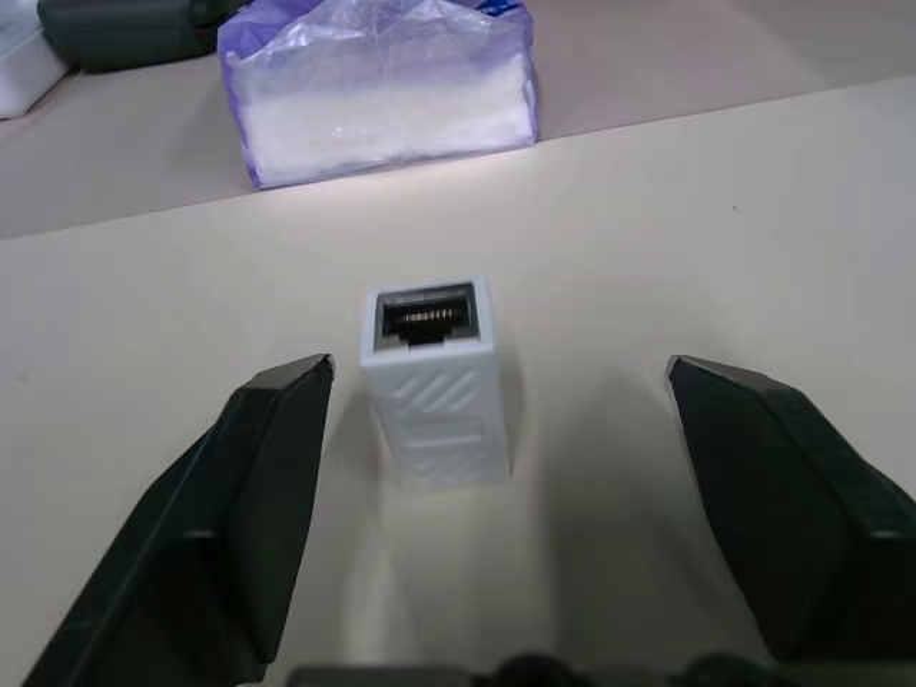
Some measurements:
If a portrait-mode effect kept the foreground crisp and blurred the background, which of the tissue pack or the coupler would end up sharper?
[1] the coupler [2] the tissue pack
1
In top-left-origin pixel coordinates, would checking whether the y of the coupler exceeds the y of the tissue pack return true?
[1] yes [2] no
1
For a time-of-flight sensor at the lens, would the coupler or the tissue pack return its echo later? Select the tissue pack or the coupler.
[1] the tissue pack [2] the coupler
1
